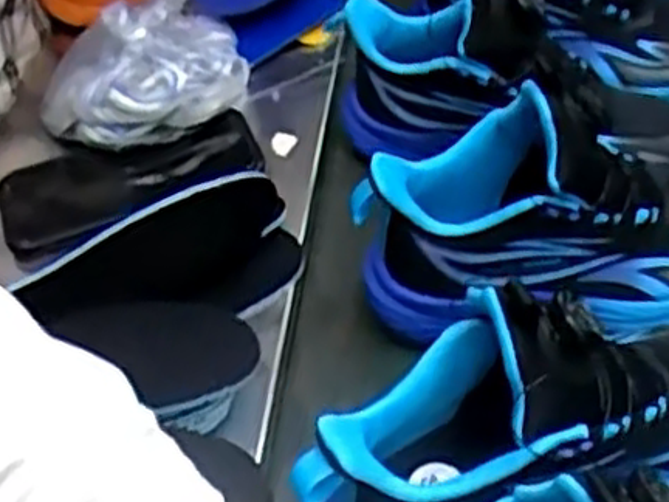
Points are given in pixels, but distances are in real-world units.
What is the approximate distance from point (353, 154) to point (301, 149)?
38 millimetres

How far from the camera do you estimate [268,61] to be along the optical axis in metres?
0.758

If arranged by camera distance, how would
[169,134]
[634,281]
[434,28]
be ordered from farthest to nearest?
[169,134] → [434,28] → [634,281]

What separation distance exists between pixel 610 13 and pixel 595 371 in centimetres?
33.5

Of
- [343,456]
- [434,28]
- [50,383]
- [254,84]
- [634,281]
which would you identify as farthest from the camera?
[254,84]

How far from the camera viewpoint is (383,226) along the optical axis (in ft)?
1.776

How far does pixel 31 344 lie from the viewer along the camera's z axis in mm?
272

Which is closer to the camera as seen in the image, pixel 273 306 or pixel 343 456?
pixel 343 456

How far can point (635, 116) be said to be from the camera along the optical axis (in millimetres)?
615

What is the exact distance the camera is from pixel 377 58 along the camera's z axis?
641 mm

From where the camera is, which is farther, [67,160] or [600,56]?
[67,160]

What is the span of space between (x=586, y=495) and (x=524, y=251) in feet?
0.681

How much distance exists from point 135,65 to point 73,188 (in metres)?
0.112

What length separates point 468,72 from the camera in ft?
1.951

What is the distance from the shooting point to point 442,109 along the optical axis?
0.626 metres

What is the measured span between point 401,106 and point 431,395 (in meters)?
0.236

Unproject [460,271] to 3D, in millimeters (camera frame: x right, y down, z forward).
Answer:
(67, 11, 535)

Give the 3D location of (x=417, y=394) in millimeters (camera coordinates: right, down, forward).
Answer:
(39, 66, 468)

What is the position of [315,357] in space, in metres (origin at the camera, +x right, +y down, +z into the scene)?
(-0.011, 0.063, 0.603)

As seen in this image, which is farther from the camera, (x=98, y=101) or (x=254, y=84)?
(x=254, y=84)

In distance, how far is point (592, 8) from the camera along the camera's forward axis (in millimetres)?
678

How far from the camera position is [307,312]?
0.617m
